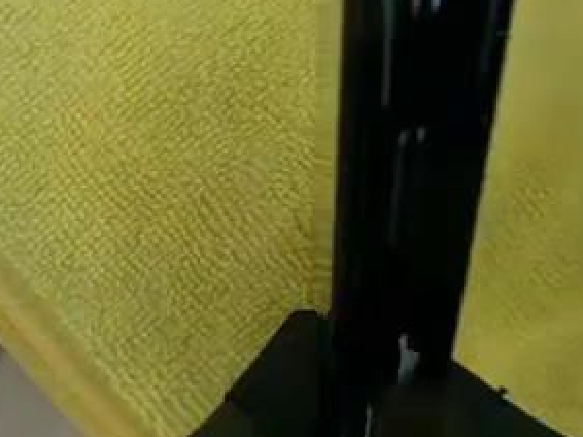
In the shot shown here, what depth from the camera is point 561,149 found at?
148mm

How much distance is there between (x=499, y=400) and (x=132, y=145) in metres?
0.09

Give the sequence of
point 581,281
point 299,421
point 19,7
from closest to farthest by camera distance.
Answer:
point 299,421 < point 19,7 < point 581,281

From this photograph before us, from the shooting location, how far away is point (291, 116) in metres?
0.13

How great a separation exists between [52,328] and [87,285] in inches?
0.41

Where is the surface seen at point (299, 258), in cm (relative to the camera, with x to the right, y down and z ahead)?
(0.2, 0.8, 13.2)

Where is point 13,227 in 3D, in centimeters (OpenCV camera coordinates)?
(-5.3, 0.2, 12.7)

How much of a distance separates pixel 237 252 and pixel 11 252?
0.04m

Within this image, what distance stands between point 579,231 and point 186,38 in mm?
94

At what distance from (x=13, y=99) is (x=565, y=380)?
0.13m

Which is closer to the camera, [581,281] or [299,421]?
[299,421]

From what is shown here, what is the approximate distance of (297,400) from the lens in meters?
0.07

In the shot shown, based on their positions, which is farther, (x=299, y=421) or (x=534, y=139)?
(x=534, y=139)

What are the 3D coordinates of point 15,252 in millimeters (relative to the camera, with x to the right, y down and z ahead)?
(-53, 7, 127)

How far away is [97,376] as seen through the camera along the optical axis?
0.13 metres

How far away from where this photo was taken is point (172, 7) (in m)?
0.13

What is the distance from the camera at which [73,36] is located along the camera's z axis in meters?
0.13

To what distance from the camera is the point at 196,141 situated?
0.13 meters

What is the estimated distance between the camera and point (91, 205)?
130 mm

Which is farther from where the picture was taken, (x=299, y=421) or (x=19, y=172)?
(x=19, y=172)

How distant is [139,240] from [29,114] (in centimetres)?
3.2

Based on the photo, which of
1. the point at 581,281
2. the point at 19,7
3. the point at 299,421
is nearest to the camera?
the point at 299,421

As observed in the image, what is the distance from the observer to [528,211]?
146 mm
